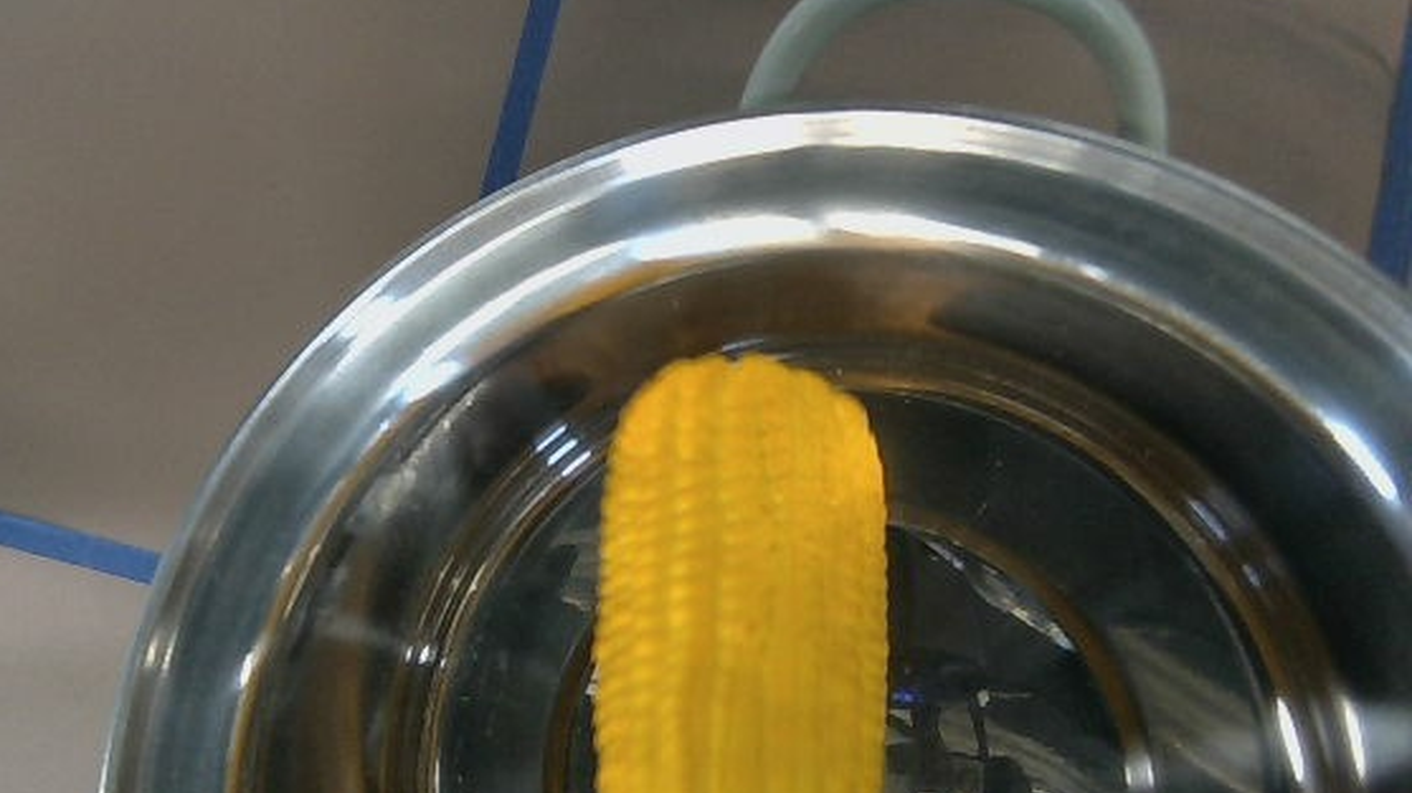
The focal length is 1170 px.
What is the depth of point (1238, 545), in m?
0.216
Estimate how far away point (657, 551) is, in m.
0.216
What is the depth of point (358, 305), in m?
0.207
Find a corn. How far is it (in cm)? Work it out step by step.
Pixel: (744, 513)
Edges: (597, 713), (884, 717)
Apparent size = √((884 − 597)² + (717 − 713)²) = 287 px
Actual size ≈ 5.2 cm
Depth = focal length × actual size / apparent size = 1170 × 5.2 / 287 = 21.2 cm
